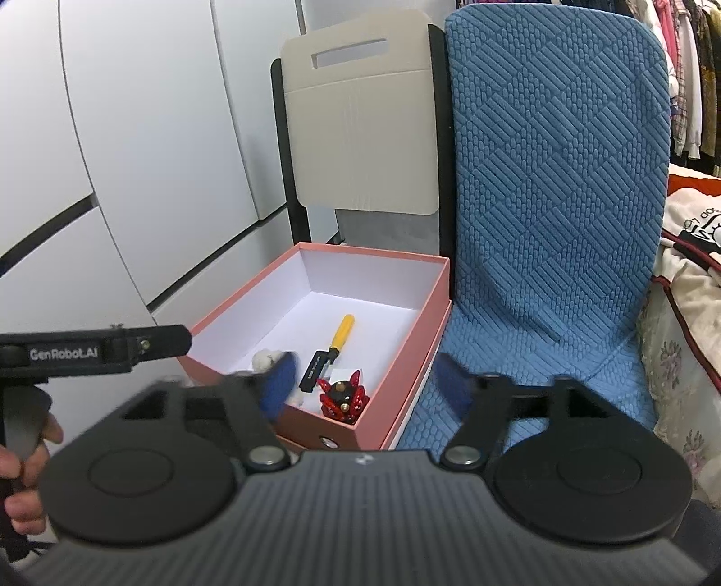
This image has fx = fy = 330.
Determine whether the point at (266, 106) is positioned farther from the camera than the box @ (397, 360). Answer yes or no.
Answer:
Yes.
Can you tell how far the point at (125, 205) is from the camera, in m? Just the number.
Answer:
0.456
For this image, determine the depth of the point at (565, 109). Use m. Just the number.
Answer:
0.369
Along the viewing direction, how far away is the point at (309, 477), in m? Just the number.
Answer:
0.050
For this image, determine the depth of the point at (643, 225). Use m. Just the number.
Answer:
0.374
